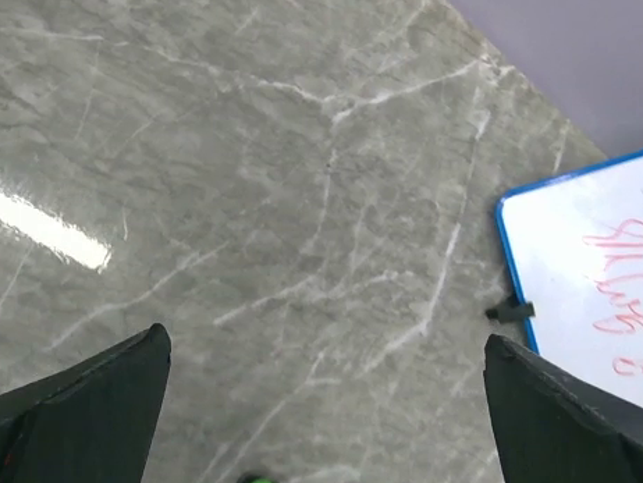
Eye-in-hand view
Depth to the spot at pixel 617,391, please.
18.2 inches.
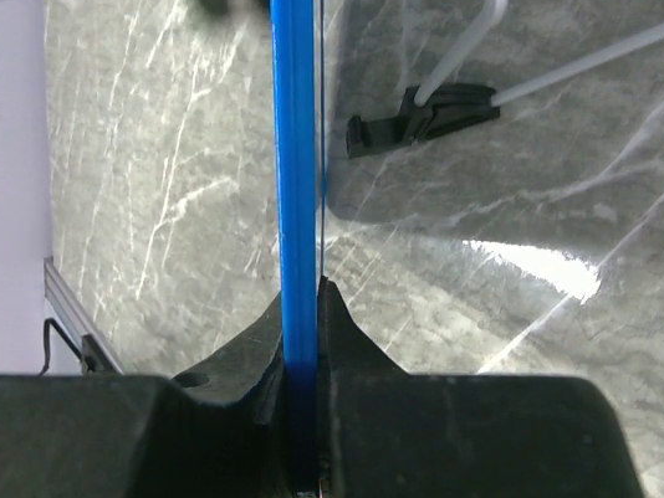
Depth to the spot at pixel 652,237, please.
6.8 inches.
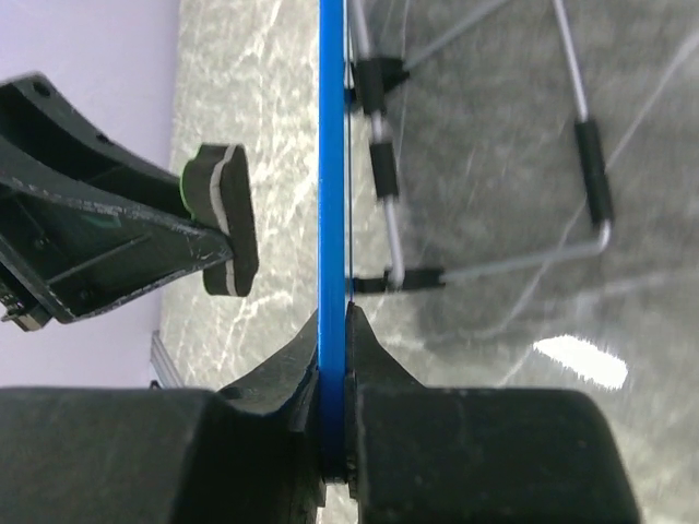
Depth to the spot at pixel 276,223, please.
18.3 inches.
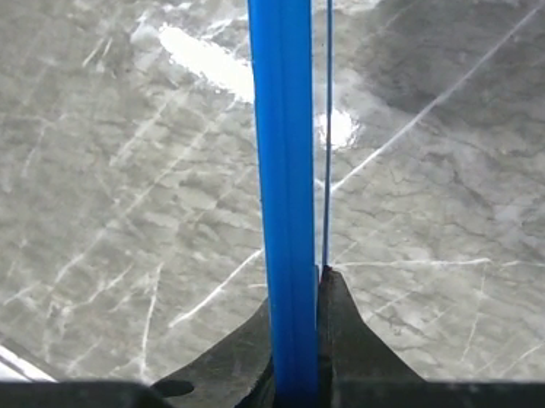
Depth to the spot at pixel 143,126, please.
14.4 inches.
